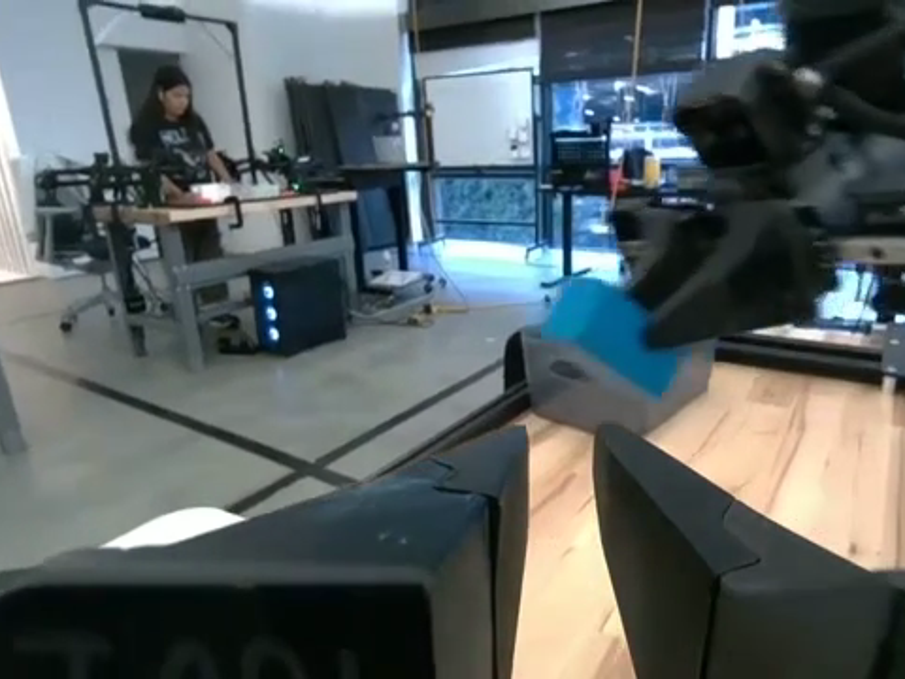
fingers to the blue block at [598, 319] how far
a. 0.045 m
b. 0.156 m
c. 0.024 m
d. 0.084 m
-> b.
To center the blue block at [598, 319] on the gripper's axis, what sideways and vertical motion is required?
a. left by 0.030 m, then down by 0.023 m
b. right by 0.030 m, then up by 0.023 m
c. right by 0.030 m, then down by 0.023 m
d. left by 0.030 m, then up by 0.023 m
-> c.
